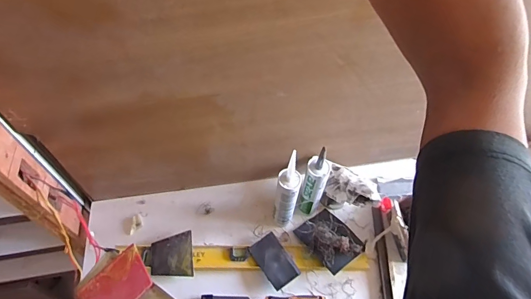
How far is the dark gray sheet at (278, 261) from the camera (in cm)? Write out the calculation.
Edge pixels: (258, 240), (290, 282)
Actual span ≈ 12.2 cm
Span in pixels = √((290 - 258)² + (282 - 240)²) = 53 px
Focal length ≈ 350 px
Distance from the camera = focal length × actual span / span in pixels = 350 × 12.2 / 53 = 80.6 cm
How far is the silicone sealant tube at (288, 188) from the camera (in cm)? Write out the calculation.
Edge pixels: (296, 151), (278, 226)
Actual span ≈ 16.9 cm
Span in pixels = √((296 - 278)² + (226 - 151)²) = 77 px
Distance from the camera = focal length × actual span / span in pixels = 350 × 16.9 / 77 = 76.8 cm
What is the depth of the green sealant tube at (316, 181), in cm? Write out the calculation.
Edge pixels: (324, 146), (307, 215)
Actual span ≈ 16.3 cm
Span in pixels = √((324 - 307)² + (215 - 146)²) = 71 px
Distance from the camera = focal length × actual span / span in pixels = 350 × 16.3 / 71 = 80.4 cm
